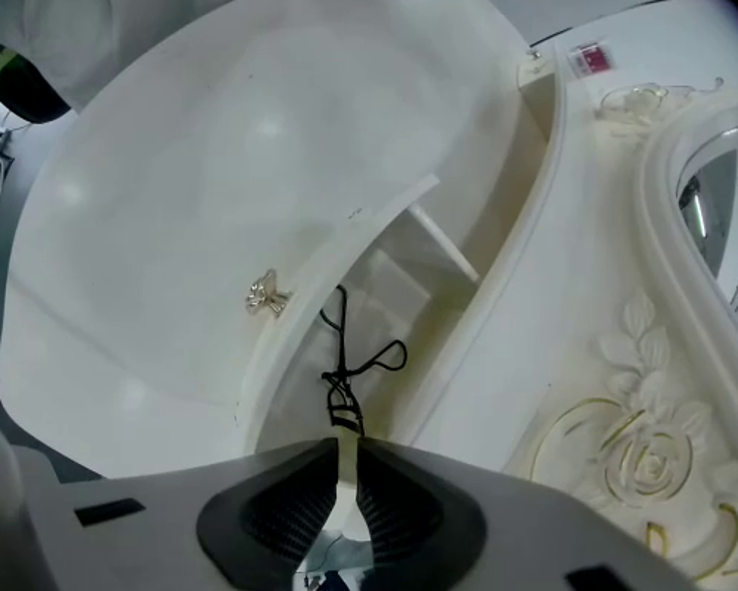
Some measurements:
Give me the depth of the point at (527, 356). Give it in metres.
Depth: 0.117 m.
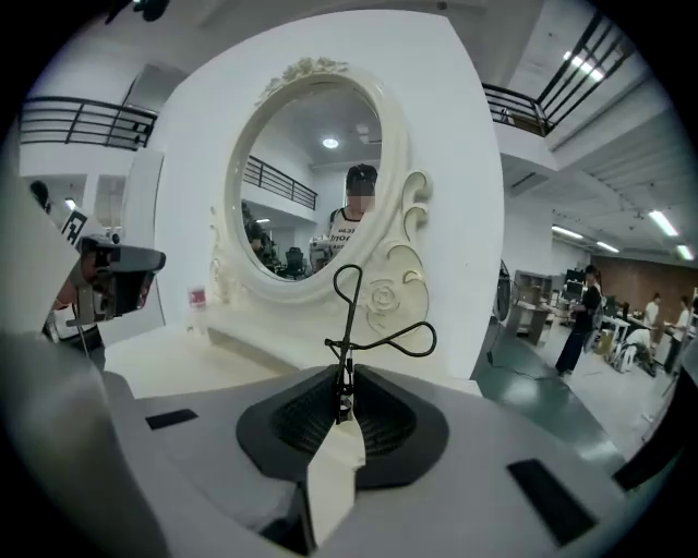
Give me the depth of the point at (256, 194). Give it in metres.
Depth: 0.411 m.
